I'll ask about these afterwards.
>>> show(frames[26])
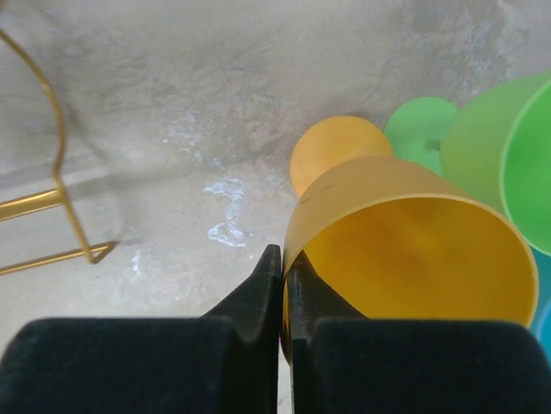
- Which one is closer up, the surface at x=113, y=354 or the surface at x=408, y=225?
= surface at x=113, y=354
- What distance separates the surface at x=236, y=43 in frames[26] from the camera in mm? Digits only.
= 287
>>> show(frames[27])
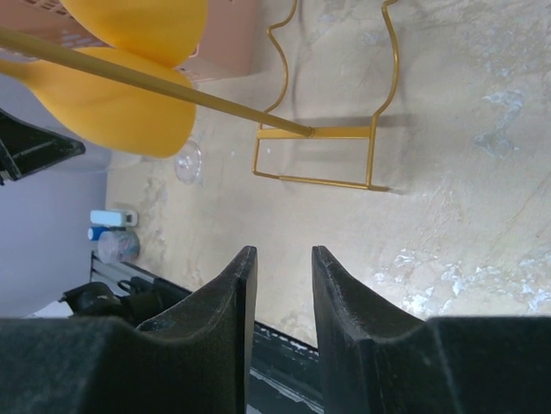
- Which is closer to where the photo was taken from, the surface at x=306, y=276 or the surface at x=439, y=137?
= surface at x=439, y=137
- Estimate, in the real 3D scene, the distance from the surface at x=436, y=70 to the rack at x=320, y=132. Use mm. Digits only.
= 125
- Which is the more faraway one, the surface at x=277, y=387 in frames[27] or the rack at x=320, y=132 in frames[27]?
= surface at x=277, y=387 in frames[27]
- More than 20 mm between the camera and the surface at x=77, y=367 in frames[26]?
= Yes.
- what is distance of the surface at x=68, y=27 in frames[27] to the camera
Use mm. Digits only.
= 626
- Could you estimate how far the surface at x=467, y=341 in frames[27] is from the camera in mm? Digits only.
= 33
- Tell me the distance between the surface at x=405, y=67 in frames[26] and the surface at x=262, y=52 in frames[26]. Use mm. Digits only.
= 115
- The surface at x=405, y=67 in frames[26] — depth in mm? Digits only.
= 296
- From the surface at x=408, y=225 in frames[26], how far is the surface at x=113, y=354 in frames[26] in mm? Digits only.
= 151
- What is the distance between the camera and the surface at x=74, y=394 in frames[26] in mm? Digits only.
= 31
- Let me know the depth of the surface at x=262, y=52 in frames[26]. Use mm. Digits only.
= 289
